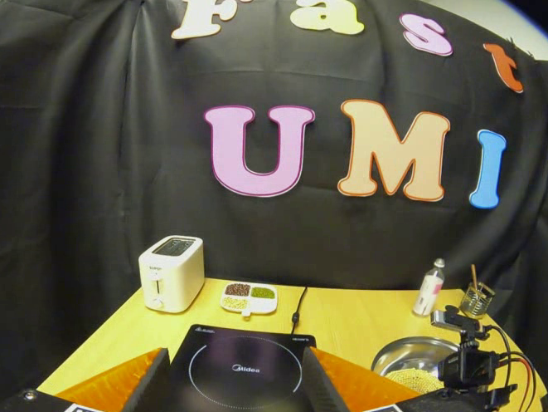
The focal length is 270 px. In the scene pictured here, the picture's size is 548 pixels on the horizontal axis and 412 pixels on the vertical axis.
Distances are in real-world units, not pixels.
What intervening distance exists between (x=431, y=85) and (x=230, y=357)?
3.146 feet

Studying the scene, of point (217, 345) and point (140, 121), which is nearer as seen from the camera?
point (217, 345)

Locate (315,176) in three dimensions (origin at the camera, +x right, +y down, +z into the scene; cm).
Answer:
(11.4, -9.2, 71.5)

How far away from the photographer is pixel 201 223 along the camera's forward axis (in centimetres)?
76.7

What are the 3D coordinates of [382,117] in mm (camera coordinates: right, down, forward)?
(300, -277, 646)

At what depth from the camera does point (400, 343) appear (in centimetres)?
39.9

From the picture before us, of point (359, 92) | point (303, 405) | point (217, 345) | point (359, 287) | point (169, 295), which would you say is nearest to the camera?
point (303, 405)

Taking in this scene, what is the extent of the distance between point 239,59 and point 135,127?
1.300 feet

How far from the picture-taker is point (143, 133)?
72.0 cm

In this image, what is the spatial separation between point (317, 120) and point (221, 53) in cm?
37.0

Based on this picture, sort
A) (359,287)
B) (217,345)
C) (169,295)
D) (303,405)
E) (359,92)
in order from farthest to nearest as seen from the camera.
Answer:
(359,287), (359,92), (169,295), (217,345), (303,405)

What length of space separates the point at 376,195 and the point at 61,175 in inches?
33.85

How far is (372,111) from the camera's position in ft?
2.12

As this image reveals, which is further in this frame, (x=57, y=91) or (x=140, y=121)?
(x=140, y=121)

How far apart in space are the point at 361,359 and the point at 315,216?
440mm

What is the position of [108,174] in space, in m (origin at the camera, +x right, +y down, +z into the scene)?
(-0.510, -0.128, 0.707)

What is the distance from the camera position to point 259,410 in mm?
283

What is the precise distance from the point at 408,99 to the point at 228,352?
2.782ft

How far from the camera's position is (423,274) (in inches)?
29.82

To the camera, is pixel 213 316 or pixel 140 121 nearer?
pixel 213 316

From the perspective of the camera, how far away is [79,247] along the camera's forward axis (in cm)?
60.0

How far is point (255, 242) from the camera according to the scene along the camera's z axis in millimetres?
765

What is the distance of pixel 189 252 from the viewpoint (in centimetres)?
65.3
